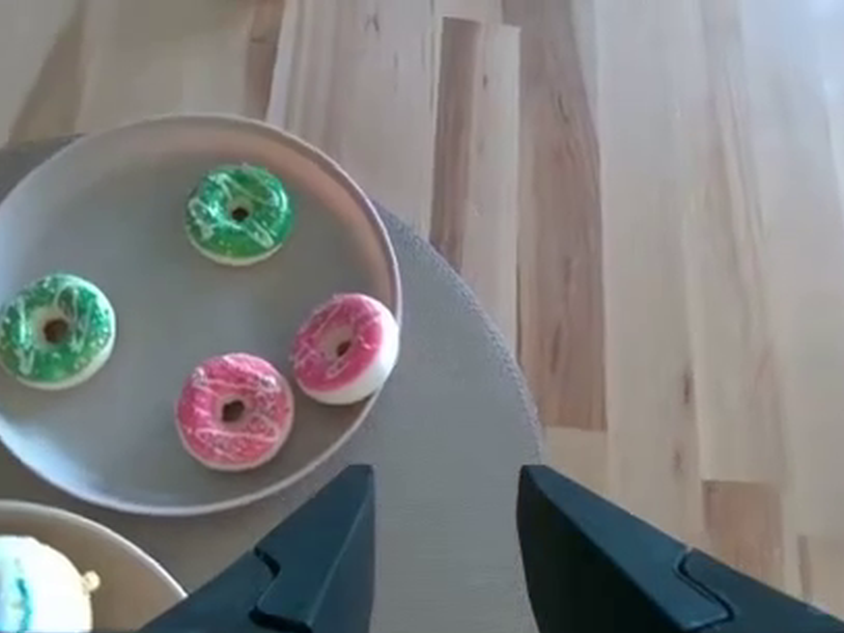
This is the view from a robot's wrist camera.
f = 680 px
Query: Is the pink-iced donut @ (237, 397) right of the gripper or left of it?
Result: For the pink-iced donut @ (237, 397), it's left.
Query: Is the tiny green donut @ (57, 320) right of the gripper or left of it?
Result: For the tiny green donut @ (57, 320), it's left.
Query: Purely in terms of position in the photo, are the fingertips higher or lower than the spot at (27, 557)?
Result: The fingertips are higher in the photo.
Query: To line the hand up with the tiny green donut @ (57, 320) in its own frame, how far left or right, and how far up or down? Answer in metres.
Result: The gripper should go 0.152 m left and 0.022 m down.
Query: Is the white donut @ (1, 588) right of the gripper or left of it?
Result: For the white donut @ (1, 588), it's left.
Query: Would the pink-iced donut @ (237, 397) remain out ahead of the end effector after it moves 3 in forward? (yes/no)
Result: Yes
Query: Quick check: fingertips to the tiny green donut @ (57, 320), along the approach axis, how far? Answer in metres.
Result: 0.178 m forward.
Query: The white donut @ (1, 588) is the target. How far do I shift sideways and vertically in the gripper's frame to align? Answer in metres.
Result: In the tool frame, pointing the fingers straight at the white donut @ (1, 588) calls for a shift of 0.140 m left and 0.088 m down.
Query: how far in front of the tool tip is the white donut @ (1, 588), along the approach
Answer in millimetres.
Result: 87 mm ahead.
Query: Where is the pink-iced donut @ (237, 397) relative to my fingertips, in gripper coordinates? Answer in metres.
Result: The hand-frame displacement from the fingertips to the pink-iced donut @ (237, 397) is 0.075 m left, 0.052 m down and 0.166 m forward.
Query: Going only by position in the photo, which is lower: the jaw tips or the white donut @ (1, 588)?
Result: In the photo, the white donut @ (1, 588) appears lower than the jaw tips.
